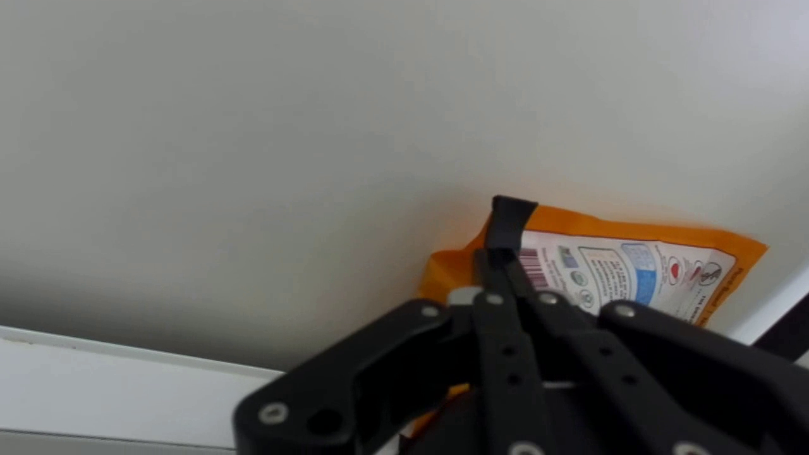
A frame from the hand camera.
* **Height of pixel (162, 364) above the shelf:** 1 inch
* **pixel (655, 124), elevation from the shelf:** 0 inches
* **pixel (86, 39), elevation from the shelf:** 0 inches
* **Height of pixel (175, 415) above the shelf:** 2 inches
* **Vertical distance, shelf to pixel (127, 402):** 2 inches
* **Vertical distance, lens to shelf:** 7 inches
